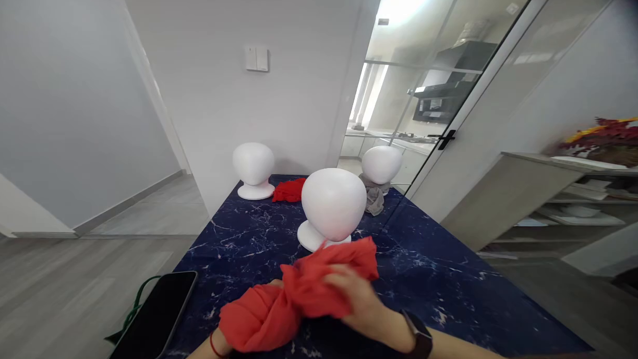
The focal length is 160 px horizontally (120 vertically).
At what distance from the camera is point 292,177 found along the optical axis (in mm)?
892

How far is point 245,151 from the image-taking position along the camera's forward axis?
0.555m

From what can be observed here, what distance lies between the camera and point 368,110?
10.362 feet

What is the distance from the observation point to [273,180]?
0.833 meters

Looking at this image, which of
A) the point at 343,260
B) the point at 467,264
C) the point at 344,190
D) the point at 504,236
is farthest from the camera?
the point at 504,236

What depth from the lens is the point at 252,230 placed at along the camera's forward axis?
0.495 metres

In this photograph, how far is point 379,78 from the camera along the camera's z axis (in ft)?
9.788

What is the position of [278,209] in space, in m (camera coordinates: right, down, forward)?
(-0.157, 0.153, 0.605)

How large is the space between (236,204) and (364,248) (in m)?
0.502

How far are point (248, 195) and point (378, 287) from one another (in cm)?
54.1

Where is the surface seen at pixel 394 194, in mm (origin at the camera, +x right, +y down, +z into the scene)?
(353, 95, 817)

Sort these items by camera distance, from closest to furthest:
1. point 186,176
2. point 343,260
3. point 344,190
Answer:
point 343,260 < point 344,190 < point 186,176

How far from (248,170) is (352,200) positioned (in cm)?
40.2

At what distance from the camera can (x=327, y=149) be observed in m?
0.835

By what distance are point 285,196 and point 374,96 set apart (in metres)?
3.449

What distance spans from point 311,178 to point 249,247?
30.9cm

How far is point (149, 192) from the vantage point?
1801 millimetres

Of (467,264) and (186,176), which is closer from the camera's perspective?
(467,264)

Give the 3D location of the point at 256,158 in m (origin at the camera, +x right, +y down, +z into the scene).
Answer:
(-0.227, -0.099, 0.564)

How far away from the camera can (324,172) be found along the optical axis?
1.344 ft

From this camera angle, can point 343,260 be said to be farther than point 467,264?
No

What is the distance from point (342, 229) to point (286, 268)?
0.484ft
